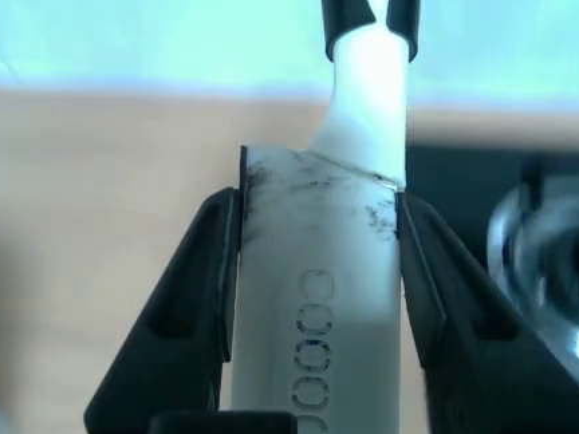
### Camera-to-point (7, 393) range? Give it in centimetres. Roughly is fine.
37

### Point (97, 62) is how far from the camera? Give it in centimetres. Roughly is fine.
54

### Distance of point (87, 133) from the lens? Give it in centimetres. Roughly is fine.
55

### In this picture, how far from the camera is point (27, 327)? Give it in centimetres. Roughly is fine.
40

### How far would I have to move to get from point (87, 133) to point (7, 393) in a straight line? Give it in centimetres. Roughly is fine.
32

### Is point (302, 51) at a shallower depth than point (39, 385)? Yes or no?
no

